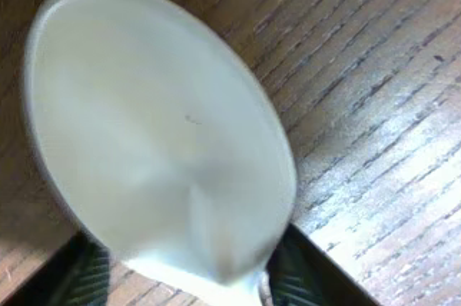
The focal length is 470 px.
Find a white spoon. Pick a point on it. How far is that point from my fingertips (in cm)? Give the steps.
Where the fingertips would meet: pixel (179, 262), depth ~ 9.5 cm
White spoon: pixel (163, 153), depth ~ 7.7 cm
Ahead = object depth - fingertip depth = 7.7 - 9.5 = -1.8 cm
Right of the fingertips ~ -0.3 cm
Down from the fingertips ~ -2.5 cm
Straight-line distance = sqrt(ahead**2 + right**2 + down**2) = sqrt((-1.8)**2 + (-0.3)**2 + (-2.5)**2) = 3.1 cm
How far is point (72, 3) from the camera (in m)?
0.07
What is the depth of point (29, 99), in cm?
7.6
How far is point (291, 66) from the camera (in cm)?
7.5
